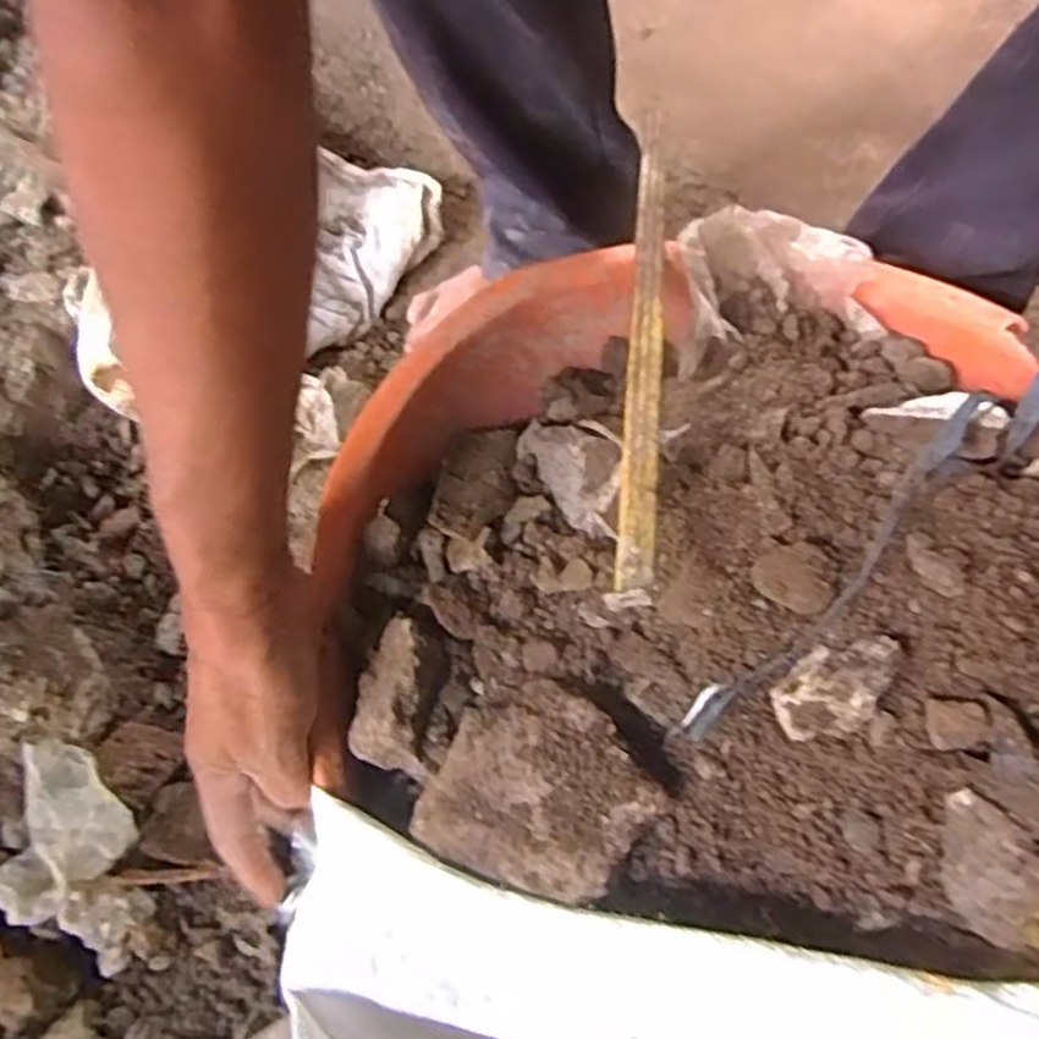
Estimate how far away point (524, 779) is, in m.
0.334
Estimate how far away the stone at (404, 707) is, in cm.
39.5
